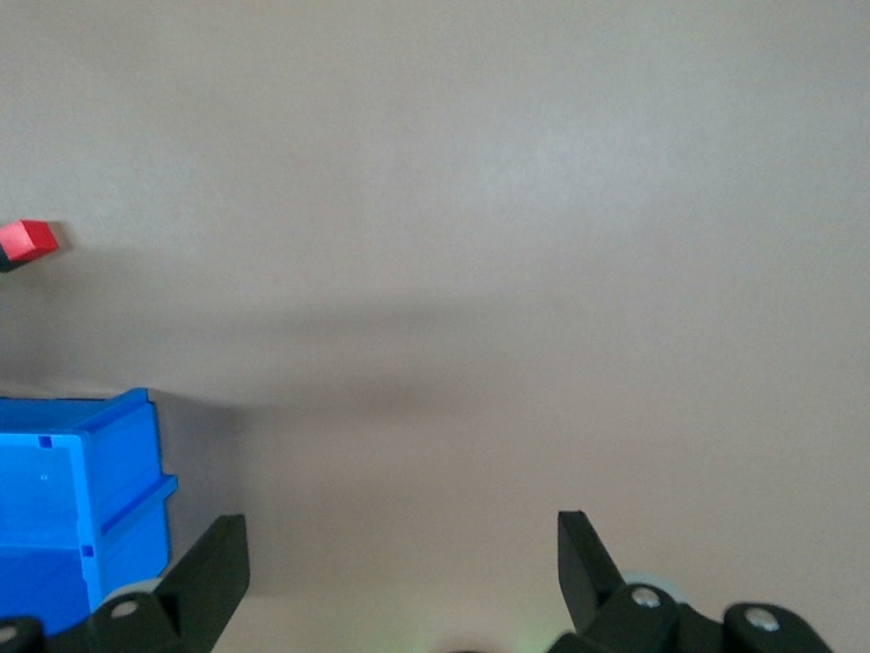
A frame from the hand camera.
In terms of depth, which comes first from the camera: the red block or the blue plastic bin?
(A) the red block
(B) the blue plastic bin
(B) the blue plastic bin
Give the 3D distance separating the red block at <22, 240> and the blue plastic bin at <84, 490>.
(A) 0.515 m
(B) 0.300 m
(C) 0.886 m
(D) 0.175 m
(B) 0.300 m
